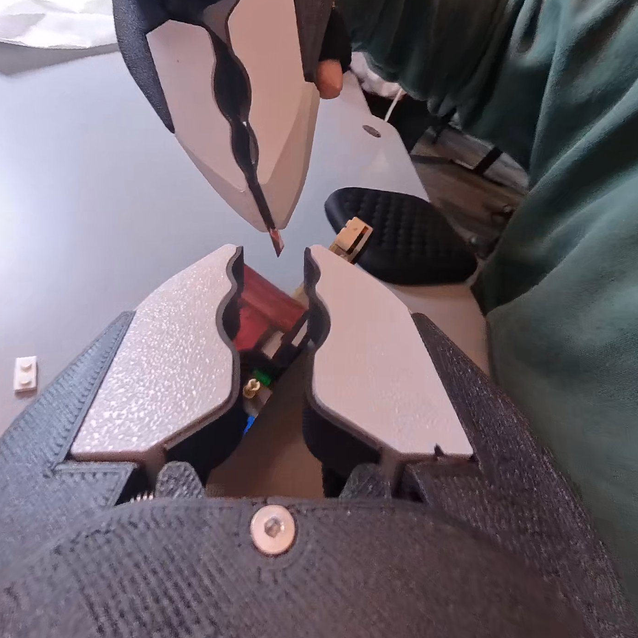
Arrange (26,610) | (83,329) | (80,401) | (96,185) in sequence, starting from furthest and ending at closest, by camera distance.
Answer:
(96,185)
(83,329)
(80,401)
(26,610)

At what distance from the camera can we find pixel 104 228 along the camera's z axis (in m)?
0.232

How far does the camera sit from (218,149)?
0.138 metres

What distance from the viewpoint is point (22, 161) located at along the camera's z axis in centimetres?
22.8

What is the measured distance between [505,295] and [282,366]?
0.923 feet

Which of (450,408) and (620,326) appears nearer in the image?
(450,408)

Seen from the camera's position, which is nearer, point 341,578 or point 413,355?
point 341,578

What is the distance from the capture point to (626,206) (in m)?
0.262

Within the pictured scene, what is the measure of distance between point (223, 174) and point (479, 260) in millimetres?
2348

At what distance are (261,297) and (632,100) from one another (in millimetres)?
279

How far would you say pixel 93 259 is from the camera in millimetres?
216

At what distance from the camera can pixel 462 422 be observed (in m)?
0.075

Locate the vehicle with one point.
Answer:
(266, 300)

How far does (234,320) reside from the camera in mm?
104

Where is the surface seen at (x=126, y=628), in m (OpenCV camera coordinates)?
(-0.022, 0.034, 0.044)

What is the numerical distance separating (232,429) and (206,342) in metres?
0.020

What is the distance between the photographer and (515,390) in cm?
32.2

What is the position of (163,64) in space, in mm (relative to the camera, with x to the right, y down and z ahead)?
(-64, -104, 134)
